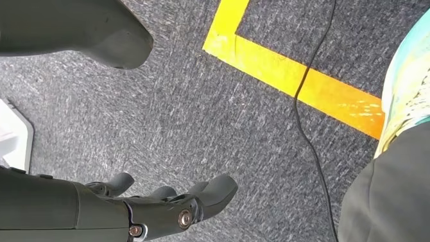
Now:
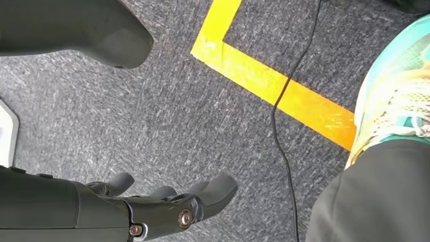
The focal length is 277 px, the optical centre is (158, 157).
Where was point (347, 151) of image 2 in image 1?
[375, 140]
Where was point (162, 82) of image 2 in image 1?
[174, 80]
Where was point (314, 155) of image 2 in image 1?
[338, 146]
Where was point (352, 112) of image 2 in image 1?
[378, 97]
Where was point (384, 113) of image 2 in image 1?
[417, 95]
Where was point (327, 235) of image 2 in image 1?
[365, 227]
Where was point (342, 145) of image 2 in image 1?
[369, 133]
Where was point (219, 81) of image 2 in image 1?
[234, 75]
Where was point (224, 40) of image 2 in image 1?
[237, 32]
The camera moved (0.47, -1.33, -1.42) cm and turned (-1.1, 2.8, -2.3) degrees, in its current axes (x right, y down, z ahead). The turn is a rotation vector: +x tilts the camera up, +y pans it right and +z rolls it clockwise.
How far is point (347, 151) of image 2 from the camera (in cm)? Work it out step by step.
In image 1: (375, 140)
Lens distortion: small
With the camera's turn undone = (375, 140) rotated by (1.1, -2.8, 2.3) degrees = (355, 144)
Shift in x = 355 - 347 = 8 px, too small to triangulate
Depth by eye ≈ 50.4 cm
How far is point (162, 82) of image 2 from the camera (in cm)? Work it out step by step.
In image 1: (174, 80)
Lens distortion: small
With the camera's turn undone = (174, 80) rotated by (1.1, -2.8, 2.3) degrees = (164, 75)
Shift in y = 75 - 82 = -7 px, too small to triangulate
Depth by eye ≈ 71.1 cm
